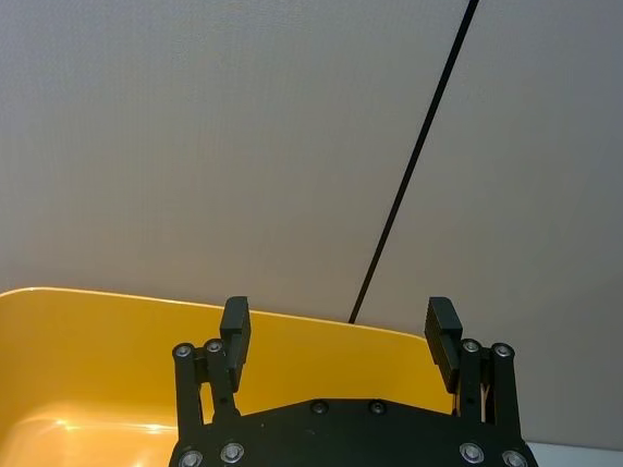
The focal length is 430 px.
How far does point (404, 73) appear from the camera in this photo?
19.6 centimetres

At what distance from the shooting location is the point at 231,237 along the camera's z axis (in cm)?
25.1

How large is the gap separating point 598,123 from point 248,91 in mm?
174

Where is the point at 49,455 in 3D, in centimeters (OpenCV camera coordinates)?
(-17.8, 15.1, 29.2)

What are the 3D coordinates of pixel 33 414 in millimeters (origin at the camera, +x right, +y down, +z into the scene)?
(-194, 126, 299)

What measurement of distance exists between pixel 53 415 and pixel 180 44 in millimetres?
275

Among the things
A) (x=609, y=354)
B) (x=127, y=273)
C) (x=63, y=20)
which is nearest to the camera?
(x=63, y=20)

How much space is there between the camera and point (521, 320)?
29.5cm

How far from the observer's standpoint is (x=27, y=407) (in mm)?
295

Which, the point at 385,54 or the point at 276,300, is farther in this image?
the point at 276,300

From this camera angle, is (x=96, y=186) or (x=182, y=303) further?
(x=182, y=303)

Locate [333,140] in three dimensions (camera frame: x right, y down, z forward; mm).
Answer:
(11, -47, 216)

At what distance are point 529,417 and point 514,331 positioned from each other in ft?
0.40

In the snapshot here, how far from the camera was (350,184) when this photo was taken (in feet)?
0.76

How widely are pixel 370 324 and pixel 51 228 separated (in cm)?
20.8

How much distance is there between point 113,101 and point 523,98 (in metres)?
0.20

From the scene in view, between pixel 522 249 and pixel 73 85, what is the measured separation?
25.9cm

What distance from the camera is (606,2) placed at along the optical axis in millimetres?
178

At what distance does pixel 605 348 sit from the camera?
0.31 m

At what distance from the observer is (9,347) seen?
0.865 ft

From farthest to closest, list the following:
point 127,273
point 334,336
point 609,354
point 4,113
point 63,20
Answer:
point 609,354, point 334,336, point 127,273, point 4,113, point 63,20

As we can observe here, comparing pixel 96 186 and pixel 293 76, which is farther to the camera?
pixel 96 186

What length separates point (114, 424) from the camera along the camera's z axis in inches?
12.39
